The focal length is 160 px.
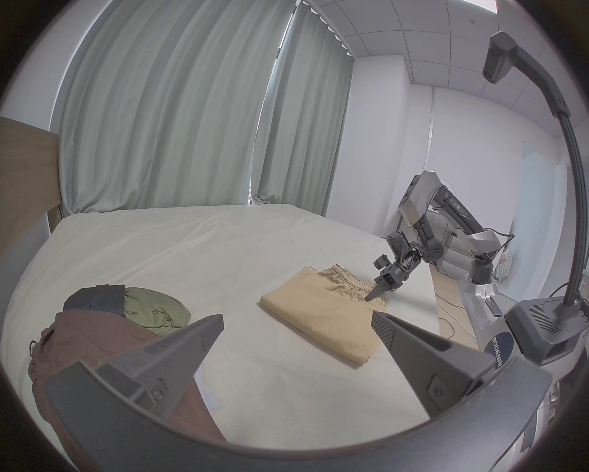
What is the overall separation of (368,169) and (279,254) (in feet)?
6.468

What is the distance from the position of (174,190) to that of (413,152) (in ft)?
10.352

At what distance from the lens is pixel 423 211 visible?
1.159 feet

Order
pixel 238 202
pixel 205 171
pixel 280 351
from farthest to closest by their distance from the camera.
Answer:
pixel 238 202 → pixel 205 171 → pixel 280 351

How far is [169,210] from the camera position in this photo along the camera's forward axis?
0.849 meters

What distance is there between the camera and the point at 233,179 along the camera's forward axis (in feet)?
4.072

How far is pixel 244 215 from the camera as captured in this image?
1027mm

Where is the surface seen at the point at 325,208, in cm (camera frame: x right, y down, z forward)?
(48.1, -42.6, 237.5)

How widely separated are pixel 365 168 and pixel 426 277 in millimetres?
1770

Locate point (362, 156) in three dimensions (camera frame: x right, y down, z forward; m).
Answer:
(0.932, -1.093, 1.947)

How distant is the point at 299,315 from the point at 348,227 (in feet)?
3.565

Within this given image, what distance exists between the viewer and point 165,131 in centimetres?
72.0

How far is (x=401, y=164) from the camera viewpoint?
7.102 feet

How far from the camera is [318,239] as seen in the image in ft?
2.746

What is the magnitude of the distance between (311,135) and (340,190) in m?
0.882

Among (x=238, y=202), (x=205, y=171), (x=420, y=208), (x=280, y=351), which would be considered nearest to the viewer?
(x=280, y=351)

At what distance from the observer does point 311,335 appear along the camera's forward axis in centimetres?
27.4

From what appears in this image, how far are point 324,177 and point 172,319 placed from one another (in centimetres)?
223.7

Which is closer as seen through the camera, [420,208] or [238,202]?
[420,208]

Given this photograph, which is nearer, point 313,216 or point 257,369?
point 257,369

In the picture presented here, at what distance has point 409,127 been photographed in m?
1.944

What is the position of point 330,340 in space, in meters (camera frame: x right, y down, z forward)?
(0.067, 0.190, 0.258)

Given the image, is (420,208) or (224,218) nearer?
(420,208)
